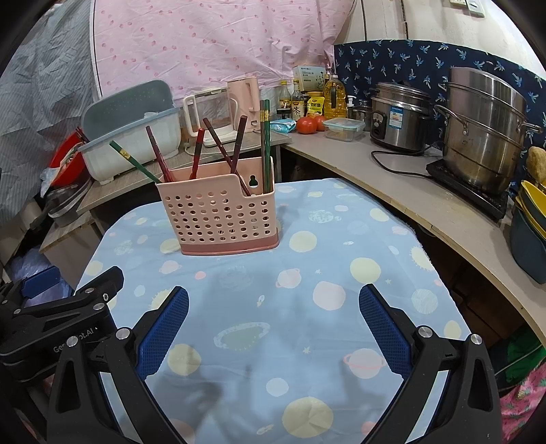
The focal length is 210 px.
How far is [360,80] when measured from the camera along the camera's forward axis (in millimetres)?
912

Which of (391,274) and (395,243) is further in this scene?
(395,243)

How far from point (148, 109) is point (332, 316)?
3.145 ft

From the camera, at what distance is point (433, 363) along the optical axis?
4.5 cm

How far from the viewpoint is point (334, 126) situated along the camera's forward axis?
73.5 centimetres

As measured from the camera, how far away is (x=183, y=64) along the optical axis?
2.173 feet

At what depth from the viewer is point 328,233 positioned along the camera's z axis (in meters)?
0.392

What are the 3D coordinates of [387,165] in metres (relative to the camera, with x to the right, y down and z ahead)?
(0.347, -0.199, 0.567)

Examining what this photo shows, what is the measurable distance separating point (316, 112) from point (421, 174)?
63.9cm

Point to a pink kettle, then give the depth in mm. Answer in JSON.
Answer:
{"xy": [244, 99], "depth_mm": 742}

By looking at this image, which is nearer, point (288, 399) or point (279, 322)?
point (288, 399)

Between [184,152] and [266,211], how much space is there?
56.4 cm

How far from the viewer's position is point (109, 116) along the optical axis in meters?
0.599

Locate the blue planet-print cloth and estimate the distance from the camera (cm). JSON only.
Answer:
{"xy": [306, 307], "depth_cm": 27.4}

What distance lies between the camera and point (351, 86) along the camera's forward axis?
999mm

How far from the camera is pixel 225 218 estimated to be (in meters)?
0.328

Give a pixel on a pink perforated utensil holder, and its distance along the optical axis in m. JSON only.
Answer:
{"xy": [218, 219], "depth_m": 0.330}

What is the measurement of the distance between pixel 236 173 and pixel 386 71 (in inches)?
40.07

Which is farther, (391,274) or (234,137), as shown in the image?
(234,137)

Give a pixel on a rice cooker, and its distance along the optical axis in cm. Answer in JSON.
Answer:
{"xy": [399, 115], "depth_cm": 57.2}

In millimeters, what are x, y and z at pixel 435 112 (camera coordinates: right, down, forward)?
(726, -530, 633)
